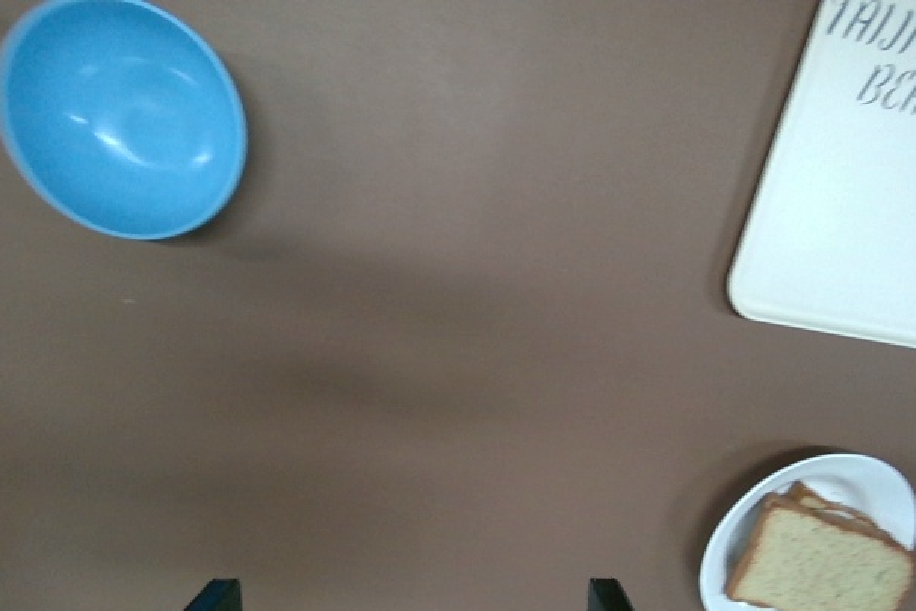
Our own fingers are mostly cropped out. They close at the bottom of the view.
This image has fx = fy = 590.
the blue bowl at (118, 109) approach depth from the fingertips = 22.6 cm.
vertical aim offset for the blue bowl, gripper frame = 21.0 cm up.
the blue bowl offset left or right of the gripper = 20.5 cm left.
